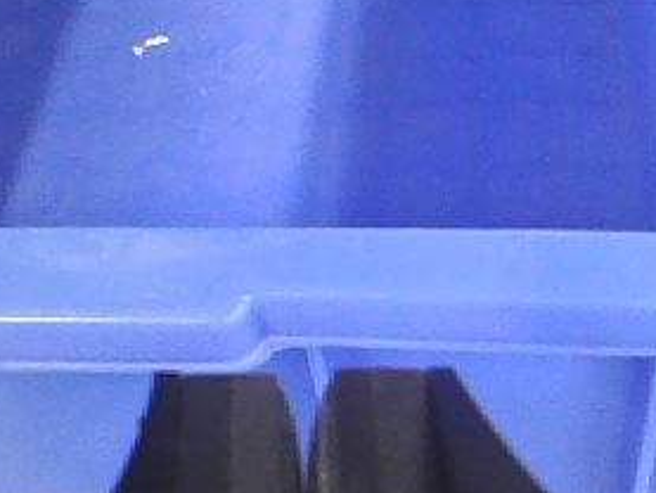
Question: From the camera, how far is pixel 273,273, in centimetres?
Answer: 21.7

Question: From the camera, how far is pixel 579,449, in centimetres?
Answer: 27.4

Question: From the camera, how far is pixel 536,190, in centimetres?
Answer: 44.0

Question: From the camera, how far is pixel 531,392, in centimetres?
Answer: 25.4

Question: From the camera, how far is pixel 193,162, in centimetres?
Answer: 47.0

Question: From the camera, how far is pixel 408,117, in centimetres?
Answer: 47.1

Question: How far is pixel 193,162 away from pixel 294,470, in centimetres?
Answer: 38.0

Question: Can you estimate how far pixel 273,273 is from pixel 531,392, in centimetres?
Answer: 7.0

